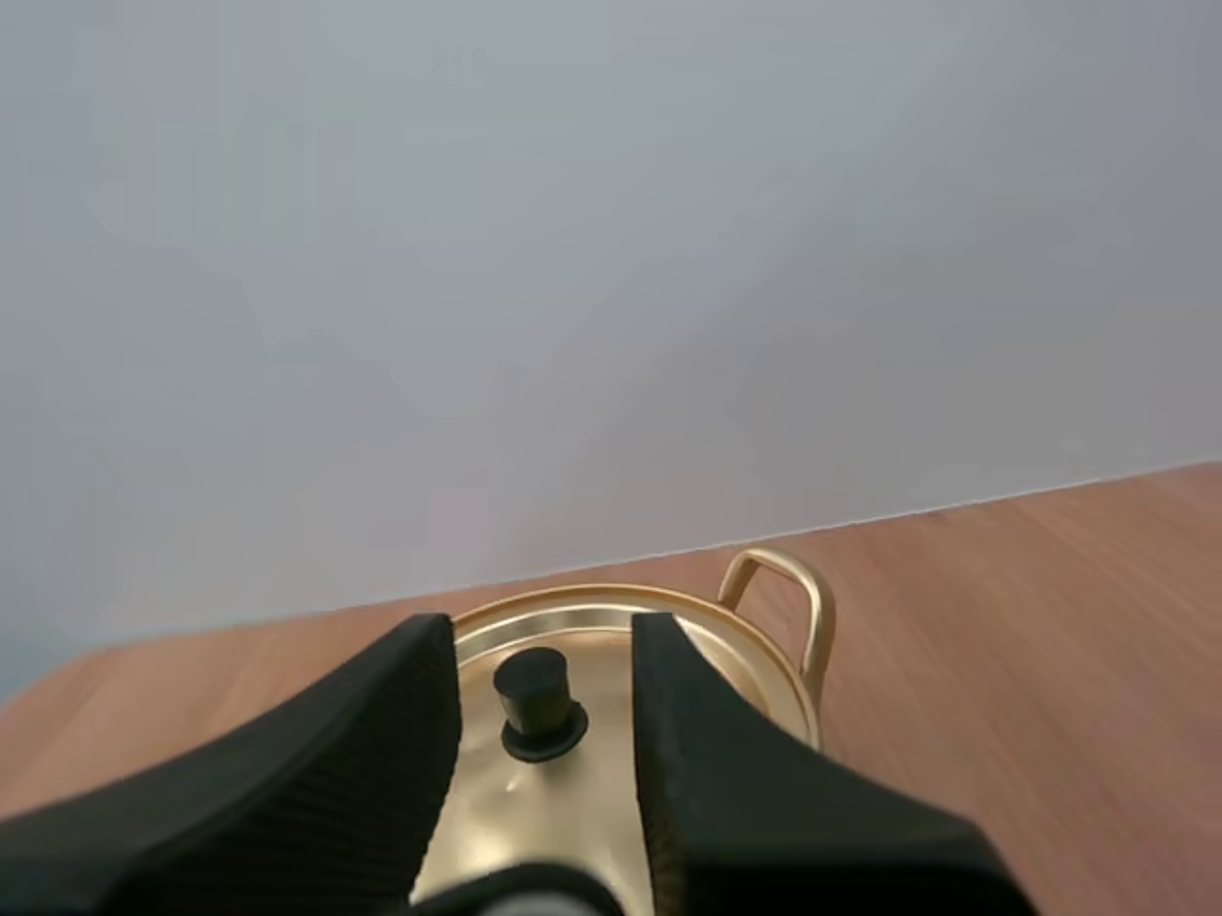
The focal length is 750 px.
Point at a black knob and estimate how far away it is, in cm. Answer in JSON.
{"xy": [545, 724], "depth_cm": 21.3}
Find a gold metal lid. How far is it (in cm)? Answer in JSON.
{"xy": [566, 810], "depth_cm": 19.9}
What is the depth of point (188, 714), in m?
0.386
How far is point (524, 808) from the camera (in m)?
0.202
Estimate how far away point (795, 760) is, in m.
0.069
